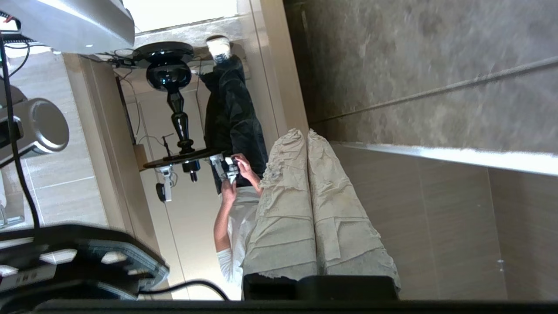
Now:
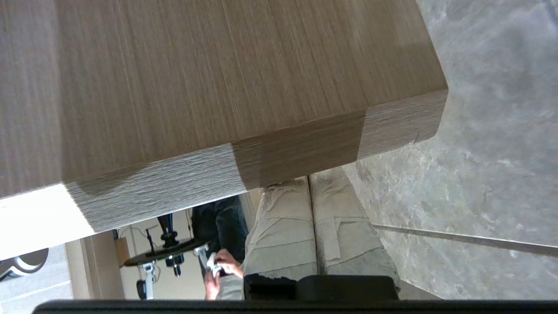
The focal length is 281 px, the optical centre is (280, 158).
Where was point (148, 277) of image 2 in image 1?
[166, 181]
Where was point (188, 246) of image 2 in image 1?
[203, 154]
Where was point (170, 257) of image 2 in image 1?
[186, 162]
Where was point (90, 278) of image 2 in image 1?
[113, 177]
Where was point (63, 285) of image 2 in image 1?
[89, 179]
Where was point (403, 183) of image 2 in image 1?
[502, 9]
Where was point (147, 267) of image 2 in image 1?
[165, 172]
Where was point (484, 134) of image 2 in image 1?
out of view
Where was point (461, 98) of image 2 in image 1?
out of view
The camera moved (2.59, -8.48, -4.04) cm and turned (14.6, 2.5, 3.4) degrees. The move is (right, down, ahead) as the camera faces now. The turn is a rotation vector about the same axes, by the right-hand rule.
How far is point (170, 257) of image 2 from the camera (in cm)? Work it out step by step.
Match in image 1: (186, 162)
Lens distortion: small
Without the rotation = (186, 162) rotated by (-14.6, -2.5, -3.4) degrees = (171, 243)
Shift in y = 243 - 257 = -14 px
Pixels from centre = 243 - 158 = 85 px
Depth = (focal length * move down - pixels from centre * move ahead) / shift = (281 * (-8.48) - 85 * (-4.04)) / (-14) = (-2382.88 - (-343.4)) / (-14) = -2039.48 / (-14) = 145.7 cm
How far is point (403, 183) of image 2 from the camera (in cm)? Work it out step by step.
Match in image 1: (502, 9)
Lens distortion: small
Without the rotation = (502, 9) rotated by (-14.6, -2.5, -3.4) degrees = (457, 84)
Shift in y = 84 - 183 = -99 px
Pixels from centre = 84 - 158 = -74 px
Depth = (focal length * move down - pixels from centre * move ahead) / shift = (281 * (-8.48) - (-74) * (-4.04)) / (-99) = (-2382.88 - 298.96) / (-99) = -2681.84 / (-99) = 27.1 cm
